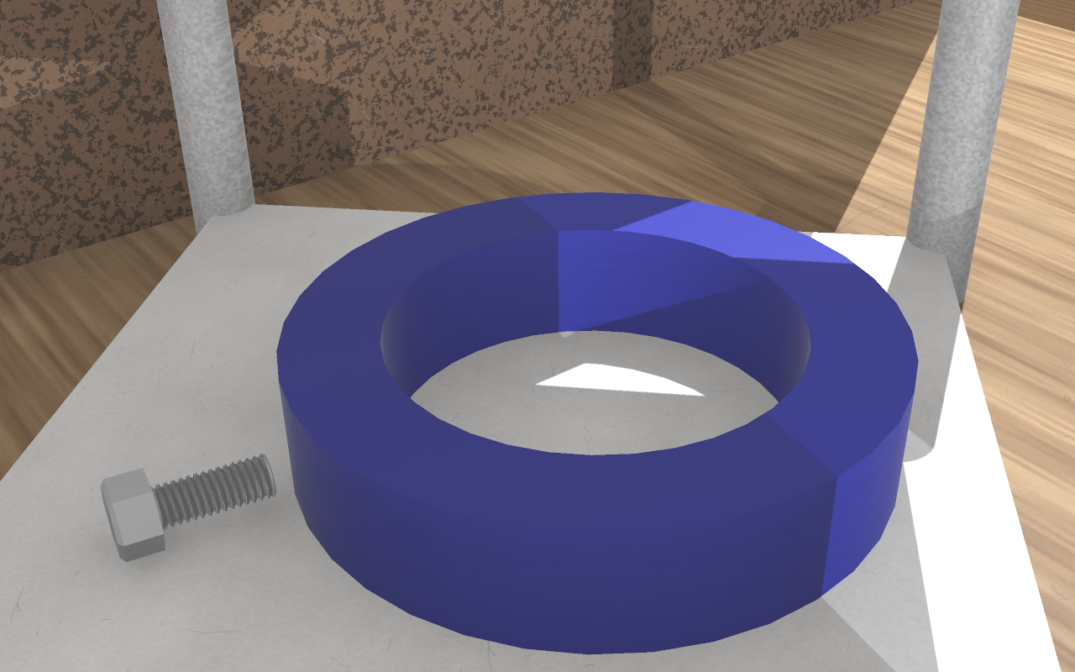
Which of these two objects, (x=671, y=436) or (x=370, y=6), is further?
(x=370, y=6)

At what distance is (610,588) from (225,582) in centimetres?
6.5

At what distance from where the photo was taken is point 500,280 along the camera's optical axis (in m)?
0.261

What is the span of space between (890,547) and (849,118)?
227mm

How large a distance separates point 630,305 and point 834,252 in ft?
0.143

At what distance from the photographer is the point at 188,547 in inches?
8.46

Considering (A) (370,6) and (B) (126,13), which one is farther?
(A) (370,6)

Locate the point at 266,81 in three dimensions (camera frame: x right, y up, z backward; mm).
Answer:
(-75, 70, -353)

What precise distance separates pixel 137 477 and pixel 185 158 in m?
0.128

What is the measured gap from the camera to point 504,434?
241 millimetres

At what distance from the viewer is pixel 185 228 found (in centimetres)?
35.0

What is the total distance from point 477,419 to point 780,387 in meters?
0.059

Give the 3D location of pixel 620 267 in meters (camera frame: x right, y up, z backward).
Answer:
(0.017, 0.014, -0.264)

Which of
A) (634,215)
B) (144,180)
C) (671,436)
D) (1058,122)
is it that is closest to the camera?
(671,436)

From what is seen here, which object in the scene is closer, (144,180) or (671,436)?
(671,436)

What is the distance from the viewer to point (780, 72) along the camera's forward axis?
0.446 meters

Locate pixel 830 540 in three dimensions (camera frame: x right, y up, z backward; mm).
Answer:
(45, -32, -197)

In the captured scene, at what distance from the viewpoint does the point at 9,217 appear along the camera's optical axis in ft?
1.067

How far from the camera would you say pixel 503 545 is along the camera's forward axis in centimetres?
18.4

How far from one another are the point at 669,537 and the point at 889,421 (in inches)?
1.76

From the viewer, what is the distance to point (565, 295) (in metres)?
0.268

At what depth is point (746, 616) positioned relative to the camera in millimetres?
195

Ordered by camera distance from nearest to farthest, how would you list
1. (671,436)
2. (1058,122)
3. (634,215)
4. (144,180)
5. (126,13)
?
(671,436) → (634,215) → (126,13) → (144,180) → (1058,122)
